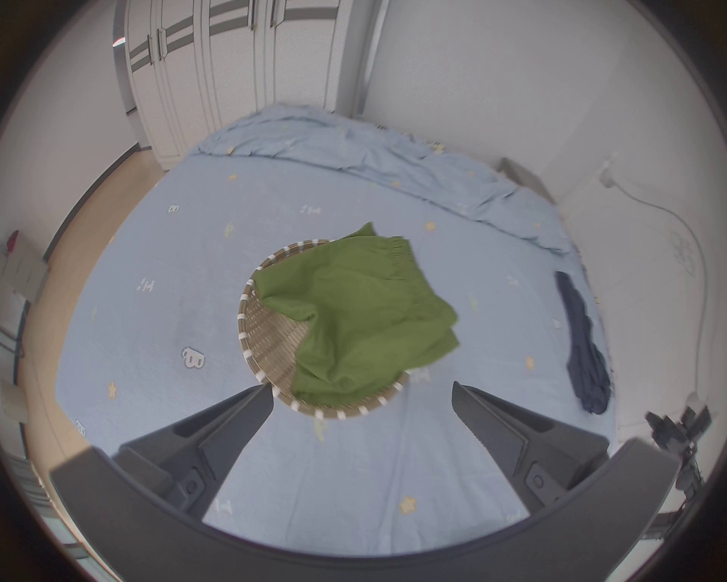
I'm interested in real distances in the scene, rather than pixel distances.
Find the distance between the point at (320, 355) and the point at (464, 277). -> ~397 mm
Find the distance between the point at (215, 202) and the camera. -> ~426 mm
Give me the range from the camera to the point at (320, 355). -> ~253 mm
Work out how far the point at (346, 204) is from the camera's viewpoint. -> ~496 mm
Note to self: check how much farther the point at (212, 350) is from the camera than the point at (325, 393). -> ~44 mm
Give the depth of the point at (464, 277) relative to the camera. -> ~463 mm
